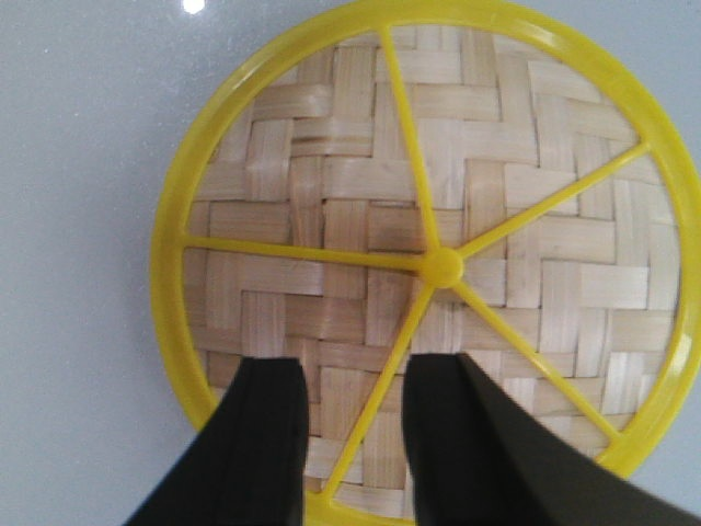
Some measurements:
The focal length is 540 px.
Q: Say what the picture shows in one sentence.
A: The picture shows a round woven object with a yellow rim and spokes on a grey surface, with two dark gripper fingers in front of it.
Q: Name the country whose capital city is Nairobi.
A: Kenya
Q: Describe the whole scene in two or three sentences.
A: A round, flat piece of woven pale strips with a yellow rim and five yellow spokes meeting at a central hub lies on a smooth grey surface. Two dark, blurry gripper fingers reach in from the bottom of the view. A small bright reflection shows on the surface near the top left.
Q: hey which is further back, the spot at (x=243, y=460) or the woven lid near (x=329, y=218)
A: the woven lid near (x=329, y=218)
